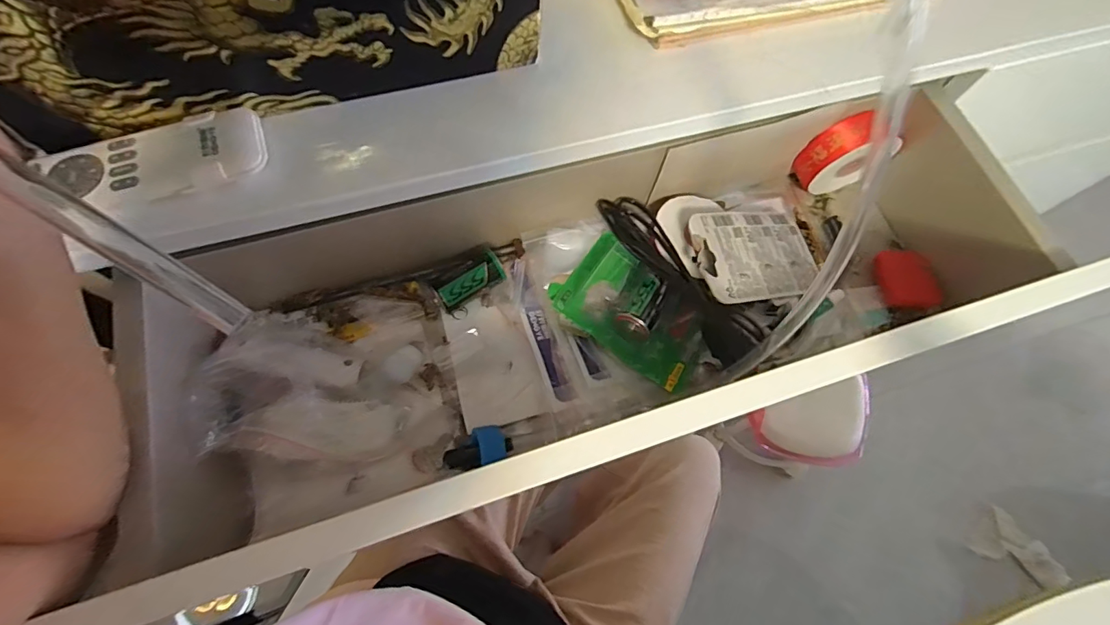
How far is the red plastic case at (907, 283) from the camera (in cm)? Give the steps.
Edge pixels: (874, 279), (937, 279)
Real size ~ 5.6 cm
Size in the image = 937 - 874 = 63 px
Focal length ~ 490 px
Depth = focal length * real size / size in the image = 490 * 5.6 / 63 = 43.6 cm
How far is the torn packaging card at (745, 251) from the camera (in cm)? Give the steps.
Edge pixels: (697, 259), (814, 259)
Real size ~ 9.8 cm
Size in the image = 814 - 697 = 117 px
Depth = focal length * real size / size in the image = 490 * 9.8 / 117 = 41.0 cm
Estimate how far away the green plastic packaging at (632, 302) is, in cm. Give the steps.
Edge pixels: (576, 266), (693, 372)
Real size ~ 13.0 cm
Size in the image = sqrt((693 - 576)**2 + (372 - 266)**2) = 158 px
Depth = focal length * real size / size in the image = 490 * 13.0 / 158 = 40.3 cm
